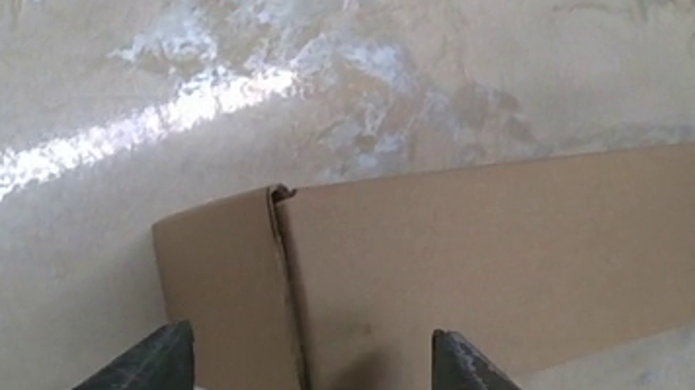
In the direction the gripper is pointing, how far off is the box at (315, 291)?
About 0.013 m.

